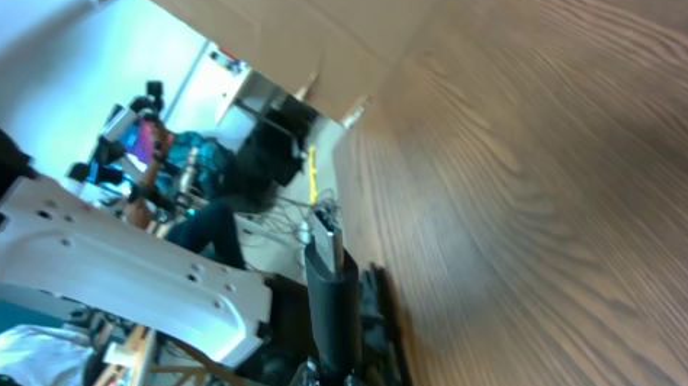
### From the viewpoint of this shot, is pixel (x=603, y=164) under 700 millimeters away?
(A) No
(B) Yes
(B) Yes

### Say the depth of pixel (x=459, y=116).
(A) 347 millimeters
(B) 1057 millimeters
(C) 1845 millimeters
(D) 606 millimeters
(D) 606 millimeters

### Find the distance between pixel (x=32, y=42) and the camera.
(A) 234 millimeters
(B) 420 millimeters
(A) 234 millimeters

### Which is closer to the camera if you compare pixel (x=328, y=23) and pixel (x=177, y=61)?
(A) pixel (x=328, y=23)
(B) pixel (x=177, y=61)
(A) pixel (x=328, y=23)

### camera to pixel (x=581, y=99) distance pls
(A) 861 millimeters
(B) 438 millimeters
(B) 438 millimeters

